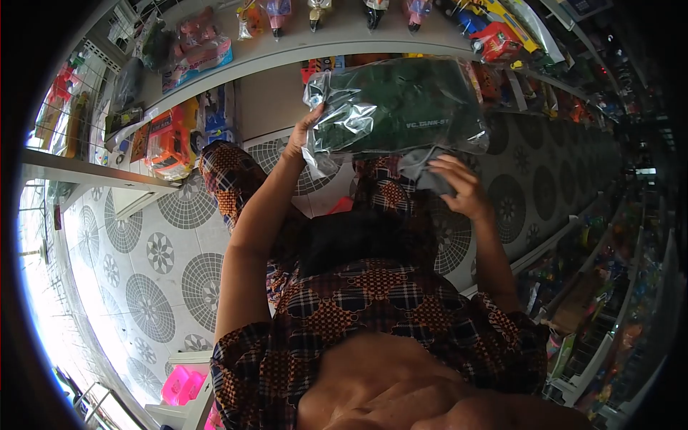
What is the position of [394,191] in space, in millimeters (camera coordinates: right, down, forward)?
(76, -57, 431)

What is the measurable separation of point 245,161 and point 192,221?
556 millimetres

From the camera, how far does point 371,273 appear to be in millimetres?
276

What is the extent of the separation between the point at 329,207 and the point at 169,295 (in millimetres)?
835

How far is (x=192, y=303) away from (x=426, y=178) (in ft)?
3.223

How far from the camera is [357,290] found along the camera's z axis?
0.257 meters

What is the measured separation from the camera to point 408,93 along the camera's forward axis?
0.286m

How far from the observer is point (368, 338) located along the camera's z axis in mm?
209

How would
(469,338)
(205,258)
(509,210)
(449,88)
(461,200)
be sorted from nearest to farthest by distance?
1. (469,338)
2. (449,88)
3. (461,200)
4. (205,258)
5. (509,210)

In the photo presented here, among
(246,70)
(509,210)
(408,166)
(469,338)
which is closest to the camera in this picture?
(469,338)

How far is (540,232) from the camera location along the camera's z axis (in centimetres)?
106.5

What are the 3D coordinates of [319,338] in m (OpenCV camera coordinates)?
(-0.039, 0.127, 0.213)

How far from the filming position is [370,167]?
462 mm

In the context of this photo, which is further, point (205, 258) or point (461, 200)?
point (205, 258)

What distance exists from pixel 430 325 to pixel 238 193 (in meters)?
0.368

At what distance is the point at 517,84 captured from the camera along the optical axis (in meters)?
0.609

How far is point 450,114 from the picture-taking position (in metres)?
0.285

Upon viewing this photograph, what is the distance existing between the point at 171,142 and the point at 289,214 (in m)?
0.417

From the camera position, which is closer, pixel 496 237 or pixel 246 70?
pixel 496 237

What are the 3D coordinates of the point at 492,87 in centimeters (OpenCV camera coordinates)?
(50.2, -49.2, 58.9)

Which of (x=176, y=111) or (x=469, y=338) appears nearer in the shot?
(x=469, y=338)

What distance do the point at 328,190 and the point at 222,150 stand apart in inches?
19.41

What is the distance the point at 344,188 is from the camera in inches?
32.98
